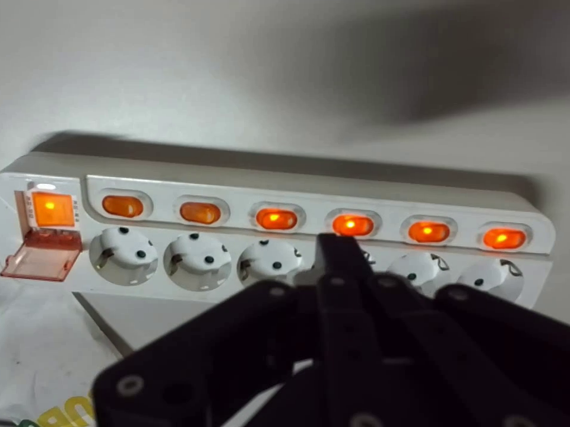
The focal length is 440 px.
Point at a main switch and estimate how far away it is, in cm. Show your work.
Pixel: (53, 208)
Edge pixels: (32, 209), (73, 209)
Span in the image = 73 − 32 = 41 px
Actual span ≈ 2.2 cm
Distance = focal length × actual span / span in the image = 440 × 2.2 / 41 = 23.6 cm
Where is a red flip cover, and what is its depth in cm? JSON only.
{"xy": [42, 261], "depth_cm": 23.6}
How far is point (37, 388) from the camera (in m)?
0.333
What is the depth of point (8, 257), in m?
0.230
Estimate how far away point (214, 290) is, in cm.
25.9
